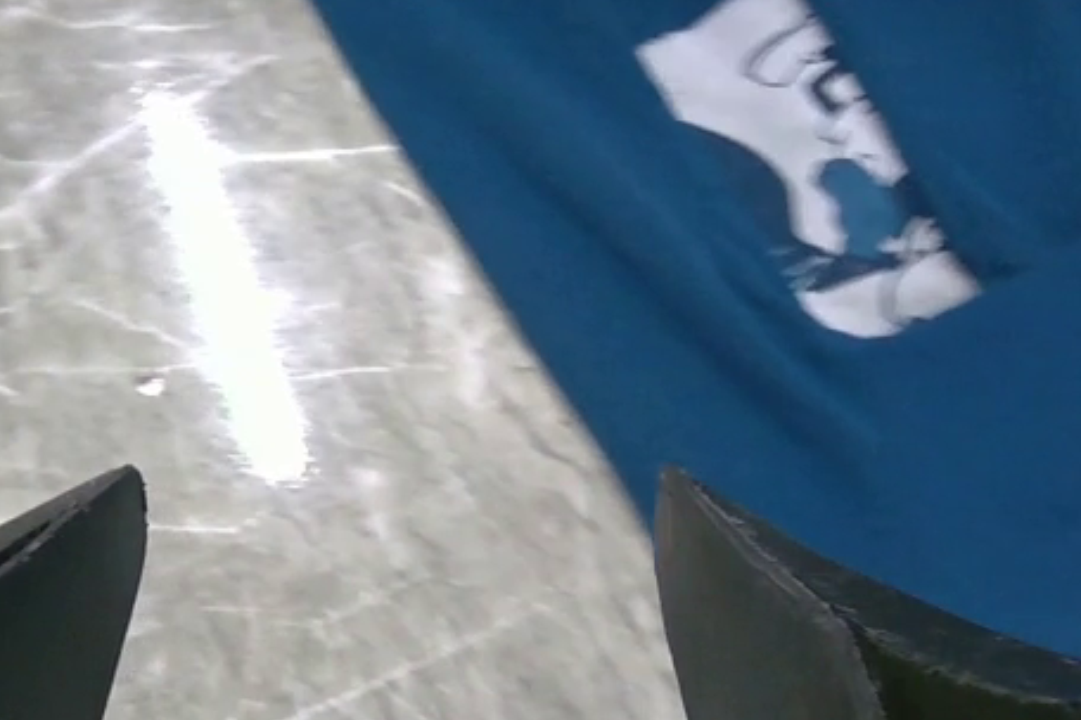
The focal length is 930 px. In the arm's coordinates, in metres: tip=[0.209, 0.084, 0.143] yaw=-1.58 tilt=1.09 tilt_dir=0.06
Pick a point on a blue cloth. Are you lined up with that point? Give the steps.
Blue cloth: pixel (778, 107)
Where the gripper would land if lowered vertically: (470, 537)
Gap right in the image: about 0.098 m
Gap up in the image: about 0.133 m
Image right, in the arm's axes = (cos(yaw), sin(yaw)) = (cos(-1.58), sin(-1.58)) = (-0.009, -1.000)
Image up, in the arm's axes = (-sin(yaw), cos(yaw)) = (1.000, -0.009)
Move = gap right * image right + gap up * image up = 0.098 * (-0.009, -1.000) + 0.133 * (1.000, -0.009) = (0.132, -0.099) m
New position = tip + move = (0.209, 0.084) + (0.132, -0.099) = (0.341, -0.015) m
Length of the move = sqrt(0.132^2 + (-0.099)^2) = 0.165 m
Lined up (within 0.02 m)? 0.165 >= 0.02, so no
